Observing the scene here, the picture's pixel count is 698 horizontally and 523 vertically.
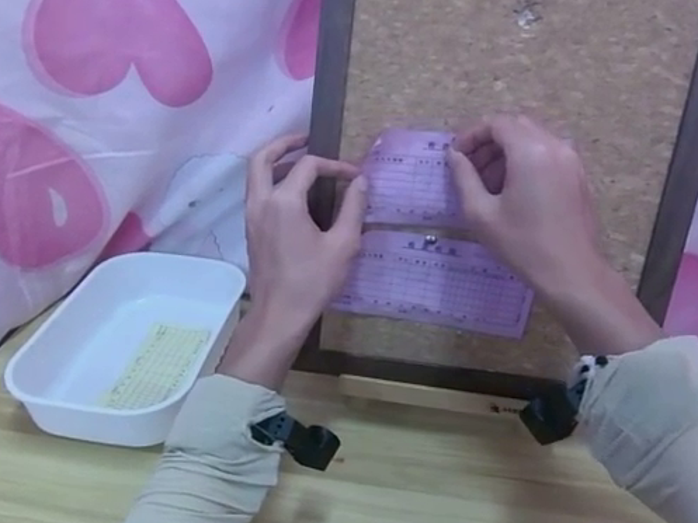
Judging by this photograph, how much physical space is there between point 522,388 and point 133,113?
0.449m

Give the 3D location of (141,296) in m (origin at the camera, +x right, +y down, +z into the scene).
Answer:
(-0.220, 0.042, 0.686)

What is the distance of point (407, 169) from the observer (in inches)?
20.28

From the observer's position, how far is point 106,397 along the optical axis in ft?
1.944

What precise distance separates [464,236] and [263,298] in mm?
177

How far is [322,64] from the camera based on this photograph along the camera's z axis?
0.505 meters

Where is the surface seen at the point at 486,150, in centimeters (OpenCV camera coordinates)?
(10.4, -9.3, 49.8)

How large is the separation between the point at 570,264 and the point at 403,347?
0.599ft

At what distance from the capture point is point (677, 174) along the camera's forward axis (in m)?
0.499

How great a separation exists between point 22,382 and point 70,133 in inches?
10.08

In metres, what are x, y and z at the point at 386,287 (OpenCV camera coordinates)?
(0.032, 0.024, 0.547)

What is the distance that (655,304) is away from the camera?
20.70 inches

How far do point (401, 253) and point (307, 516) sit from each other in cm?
24.3

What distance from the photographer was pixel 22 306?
0.669 metres

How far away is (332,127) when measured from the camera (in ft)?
1.695

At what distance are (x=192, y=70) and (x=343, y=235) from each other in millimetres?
245

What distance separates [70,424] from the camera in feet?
1.789

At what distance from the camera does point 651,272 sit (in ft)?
1.697
